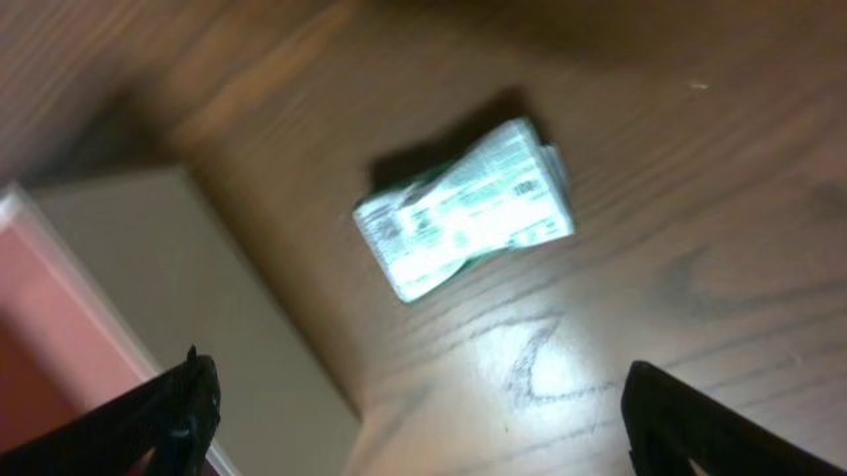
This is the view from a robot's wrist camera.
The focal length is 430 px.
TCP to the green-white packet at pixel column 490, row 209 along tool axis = 9.9 centimetres.
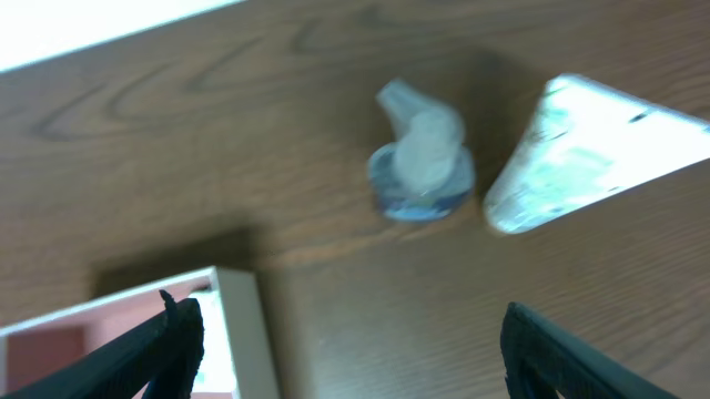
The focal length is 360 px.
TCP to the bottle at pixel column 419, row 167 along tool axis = 13.9 centimetres.
